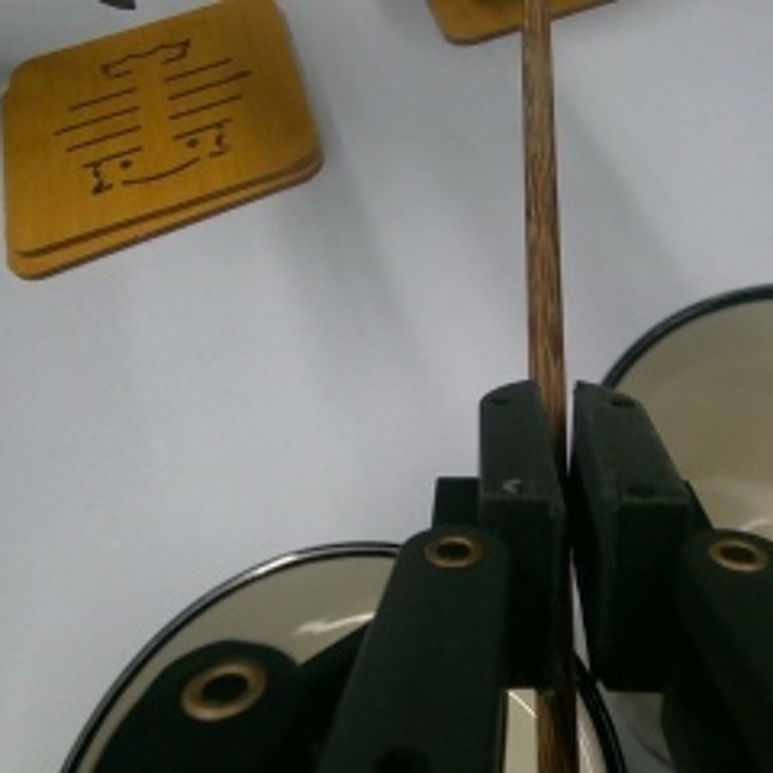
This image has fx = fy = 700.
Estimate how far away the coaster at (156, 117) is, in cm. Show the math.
Actual span ≈ 14.0 cm
Edge pixels: (7, 176), (300, 87)
Span in pixels = √((300 - 7)² + (176 - 87)²) = 306 px
Depth = focal length · actual span / span in pixels = 700 · 14.0 / 306 = 32.0 cm
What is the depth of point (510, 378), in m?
0.245
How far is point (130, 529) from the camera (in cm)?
23.3
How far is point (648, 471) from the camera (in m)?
0.077
